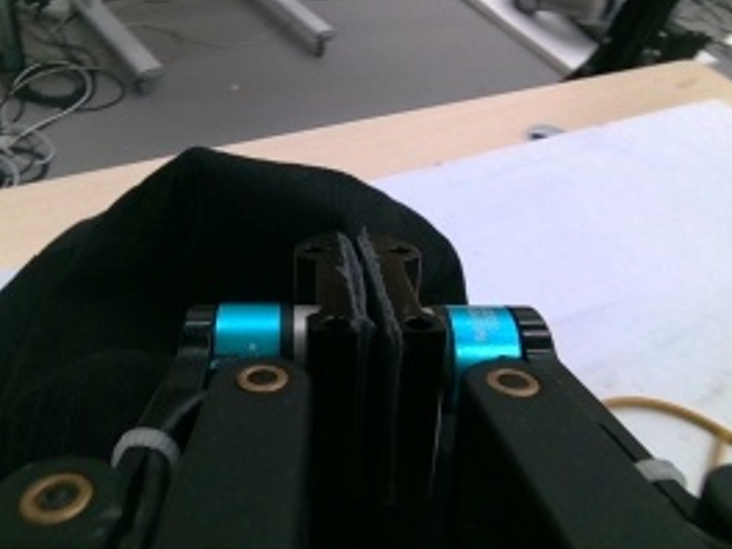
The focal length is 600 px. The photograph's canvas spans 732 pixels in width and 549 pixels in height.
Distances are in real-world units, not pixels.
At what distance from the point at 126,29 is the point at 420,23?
3.414 ft

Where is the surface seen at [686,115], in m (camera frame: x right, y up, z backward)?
(0.329, 0.166, -0.659)

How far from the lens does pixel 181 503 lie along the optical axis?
5.2 cm

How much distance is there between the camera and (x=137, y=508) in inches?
2.17

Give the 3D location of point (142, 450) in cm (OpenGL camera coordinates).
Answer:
(-2.3, -1.8, -6.1)

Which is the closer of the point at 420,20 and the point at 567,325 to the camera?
the point at 567,325

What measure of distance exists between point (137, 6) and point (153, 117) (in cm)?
58.6

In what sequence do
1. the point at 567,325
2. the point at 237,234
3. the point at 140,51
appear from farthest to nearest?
1. the point at 140,51
2. the point at 567,325
3. the point at 237,234

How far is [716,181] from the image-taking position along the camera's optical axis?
0.58 m

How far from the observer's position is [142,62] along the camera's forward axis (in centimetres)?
148.4

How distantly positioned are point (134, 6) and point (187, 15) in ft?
0.54

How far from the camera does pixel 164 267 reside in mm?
181

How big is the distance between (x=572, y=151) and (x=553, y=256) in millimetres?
150

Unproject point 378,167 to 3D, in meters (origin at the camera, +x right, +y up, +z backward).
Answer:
(0.009, 0.089, -0.501)

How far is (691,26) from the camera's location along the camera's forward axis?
264.0cm

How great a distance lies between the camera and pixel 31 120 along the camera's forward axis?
133.9 cm

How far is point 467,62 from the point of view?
2.01 metres

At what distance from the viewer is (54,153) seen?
1.29 meters

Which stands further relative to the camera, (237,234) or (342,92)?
(342,92)

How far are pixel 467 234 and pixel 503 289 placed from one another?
5.3 cm

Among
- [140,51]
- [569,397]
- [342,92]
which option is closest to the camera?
[569,397]

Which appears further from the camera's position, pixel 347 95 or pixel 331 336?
pixel 347 95

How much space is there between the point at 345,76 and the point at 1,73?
0.94 meters
